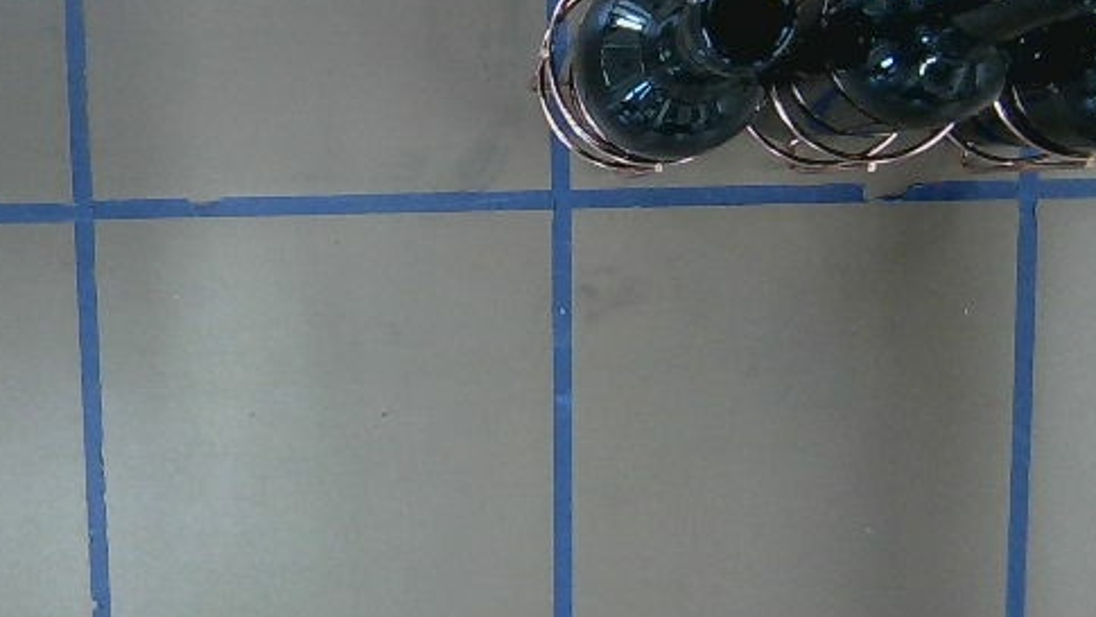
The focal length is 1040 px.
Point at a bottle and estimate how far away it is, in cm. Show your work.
Pixel: (640, 44)
Edges: (591, 6), (761, 96)
Size in pixels = √((761 − 591)² + (96 − 6)²) = 192 px
Real size ≈ 6.7 cm
Distance = focal length × real size / size in pixels = 1040 × 6.7 / 192 = 36.3 cm
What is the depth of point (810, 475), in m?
0.542
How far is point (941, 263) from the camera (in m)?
0.532
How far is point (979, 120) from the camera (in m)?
0.432
